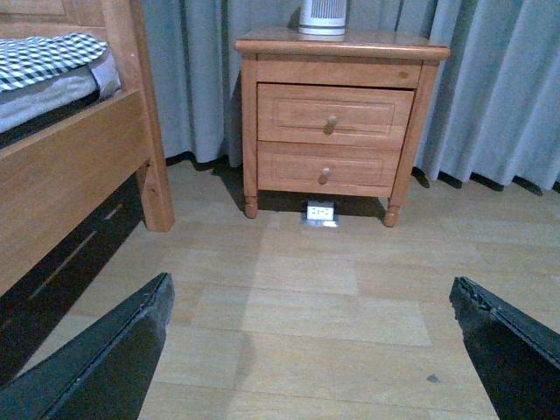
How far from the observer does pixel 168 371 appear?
634mm

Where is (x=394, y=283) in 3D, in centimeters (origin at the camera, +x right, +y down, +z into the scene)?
(27.7, 16.7, 84.3)

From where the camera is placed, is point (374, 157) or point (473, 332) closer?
point (473, 332)

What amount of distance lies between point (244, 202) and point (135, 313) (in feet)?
3.523

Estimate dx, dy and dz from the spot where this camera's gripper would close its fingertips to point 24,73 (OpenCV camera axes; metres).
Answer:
(-0.381, -0.228, 0.401)

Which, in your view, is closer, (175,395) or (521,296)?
(175,395)

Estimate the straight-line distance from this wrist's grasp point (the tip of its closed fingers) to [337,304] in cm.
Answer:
71.6

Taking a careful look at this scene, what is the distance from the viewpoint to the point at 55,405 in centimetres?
5.7

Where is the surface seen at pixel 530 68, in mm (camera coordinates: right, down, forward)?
(743, -434, 1024)

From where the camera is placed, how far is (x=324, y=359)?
2.175ft

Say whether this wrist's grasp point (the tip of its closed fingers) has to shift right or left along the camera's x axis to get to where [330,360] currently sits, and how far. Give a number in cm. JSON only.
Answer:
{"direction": "right", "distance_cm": 8.7}

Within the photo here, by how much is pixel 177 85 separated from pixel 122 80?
415mm

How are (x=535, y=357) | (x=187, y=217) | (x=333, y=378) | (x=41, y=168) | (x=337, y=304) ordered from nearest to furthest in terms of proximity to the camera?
1. (x=535, y=357)
2. (x=41, y=168)
3. (x=333, y=378)
4. (x=337, y=304)
5. (x=187, y=217)

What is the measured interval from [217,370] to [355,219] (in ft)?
2.080

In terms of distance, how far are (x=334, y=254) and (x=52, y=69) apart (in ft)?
2.383

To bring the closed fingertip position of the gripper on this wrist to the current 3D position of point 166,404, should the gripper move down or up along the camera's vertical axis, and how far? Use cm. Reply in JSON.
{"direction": "down", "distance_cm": 29.6}

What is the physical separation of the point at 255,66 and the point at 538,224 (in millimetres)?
976

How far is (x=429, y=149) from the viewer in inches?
47.82

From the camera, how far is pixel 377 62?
79.4cm

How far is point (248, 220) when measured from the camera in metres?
1.079

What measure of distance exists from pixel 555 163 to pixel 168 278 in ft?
4.642

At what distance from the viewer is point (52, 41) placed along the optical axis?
63.4cm

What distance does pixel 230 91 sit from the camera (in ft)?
3.653

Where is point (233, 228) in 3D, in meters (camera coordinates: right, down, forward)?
(-0.138, 0.041, 1.040)

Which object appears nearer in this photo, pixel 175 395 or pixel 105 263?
pixel 175 395

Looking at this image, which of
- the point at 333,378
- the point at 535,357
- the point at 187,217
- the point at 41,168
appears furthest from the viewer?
the point at 187,217

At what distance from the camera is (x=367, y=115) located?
86.0cm
